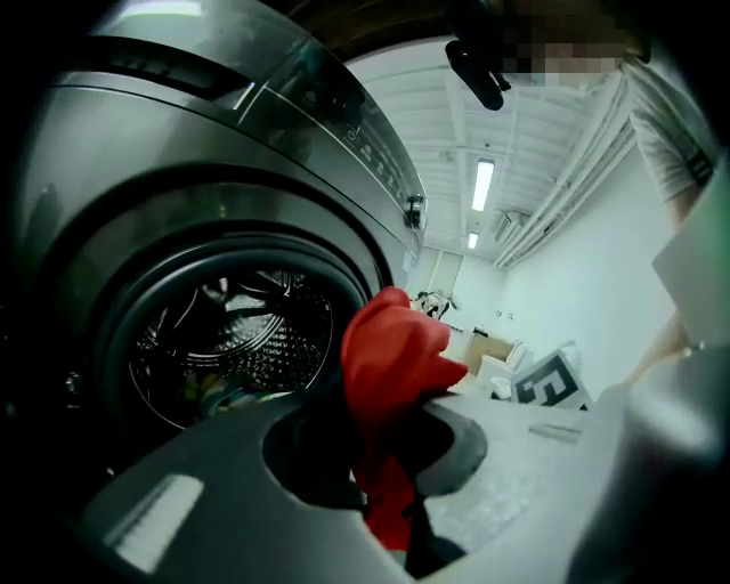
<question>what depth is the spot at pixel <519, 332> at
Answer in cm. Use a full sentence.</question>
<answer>Measured from the camera, the spot at pixel <519, 332> is 222.0 cm away.</answer>
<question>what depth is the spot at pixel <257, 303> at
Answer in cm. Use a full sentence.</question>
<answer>In this image, the depth of the spot at pixel <257, 303> is roughly 53.0 cm.</answer>
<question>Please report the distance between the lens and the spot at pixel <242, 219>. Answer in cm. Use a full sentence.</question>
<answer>The z-distance from the camera to the spot at pixel <242, 219> is 9.5 cm.</answer>
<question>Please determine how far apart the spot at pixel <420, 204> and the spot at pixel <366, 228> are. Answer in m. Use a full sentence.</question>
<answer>Between the spot at pixel <420, 204> and the spot at pixel <366, 228>, the distance is 0.132 m.</answer>
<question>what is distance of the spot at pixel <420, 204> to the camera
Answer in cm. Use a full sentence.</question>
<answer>The distance from the camera to the spot at pixel <420, 204> is 25.0 cm.</answer>
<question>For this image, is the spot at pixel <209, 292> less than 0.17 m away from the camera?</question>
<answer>no</answer>
